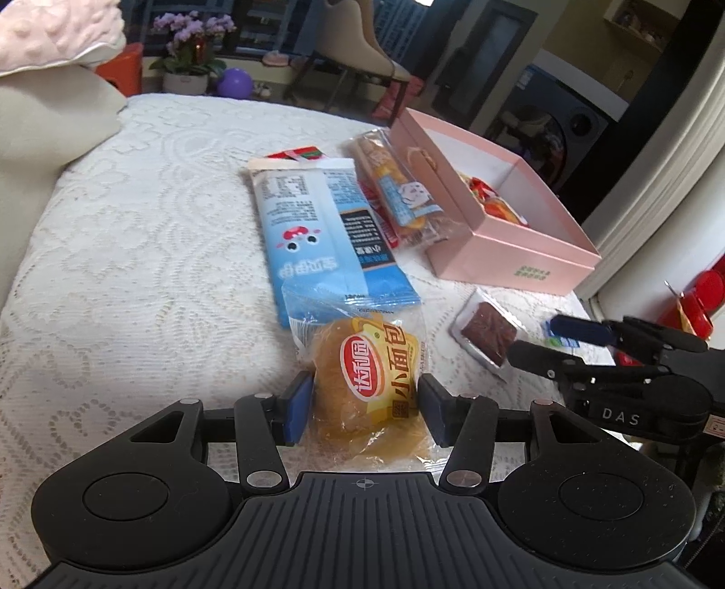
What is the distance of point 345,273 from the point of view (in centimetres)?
20.4

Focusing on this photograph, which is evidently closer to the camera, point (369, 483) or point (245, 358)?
point (369, 483)

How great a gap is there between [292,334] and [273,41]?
7.466 feet

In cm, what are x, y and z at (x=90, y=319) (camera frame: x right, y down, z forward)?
(-14.3, 1.0, 13.4)

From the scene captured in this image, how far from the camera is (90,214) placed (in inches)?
6.65

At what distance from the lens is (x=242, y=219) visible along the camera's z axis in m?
0.22

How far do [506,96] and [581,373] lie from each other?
2025mm

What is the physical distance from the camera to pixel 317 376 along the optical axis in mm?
132

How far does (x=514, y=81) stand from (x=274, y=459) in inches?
84.64

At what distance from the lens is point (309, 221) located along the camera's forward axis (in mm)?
217

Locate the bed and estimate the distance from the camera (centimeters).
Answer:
(136, 218), 18.3 centimeters

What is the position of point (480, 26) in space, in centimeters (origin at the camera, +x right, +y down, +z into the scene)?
(78.1, -184.0, 162.7)

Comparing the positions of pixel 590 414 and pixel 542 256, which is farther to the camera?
pixel 542 256

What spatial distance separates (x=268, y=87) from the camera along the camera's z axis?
1658 millimetres

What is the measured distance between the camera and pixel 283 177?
0.23m

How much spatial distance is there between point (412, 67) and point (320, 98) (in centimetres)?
90.5

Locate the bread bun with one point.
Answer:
(366, 380)

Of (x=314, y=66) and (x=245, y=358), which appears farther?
(x=314, y=66)

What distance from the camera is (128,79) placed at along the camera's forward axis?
1007 millimetres
